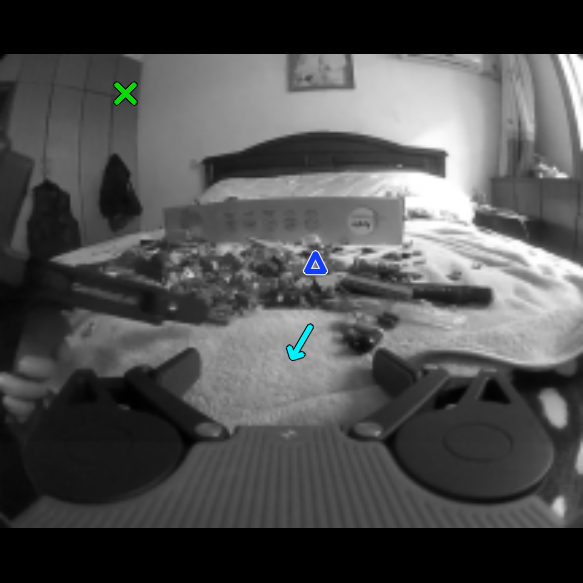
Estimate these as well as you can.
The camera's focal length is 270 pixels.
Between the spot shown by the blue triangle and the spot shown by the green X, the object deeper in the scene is the spot shown by the green X.
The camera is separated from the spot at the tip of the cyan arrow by 16.3cm.
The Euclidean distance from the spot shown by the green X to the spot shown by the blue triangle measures 321.8cm.
